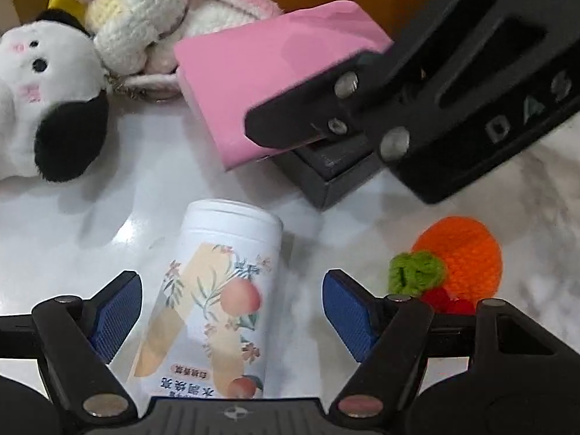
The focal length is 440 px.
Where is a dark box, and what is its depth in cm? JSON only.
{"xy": [327, 165], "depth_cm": 18.6}
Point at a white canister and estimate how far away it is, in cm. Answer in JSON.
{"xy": [217, 310], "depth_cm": 13.6}
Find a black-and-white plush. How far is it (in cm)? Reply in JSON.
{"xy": [31, 95], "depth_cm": 18.1}
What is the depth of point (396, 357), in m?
0.074
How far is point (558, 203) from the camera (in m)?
0.203
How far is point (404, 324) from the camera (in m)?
0.087
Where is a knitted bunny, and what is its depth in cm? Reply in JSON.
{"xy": [153, 2], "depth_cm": 20.9}
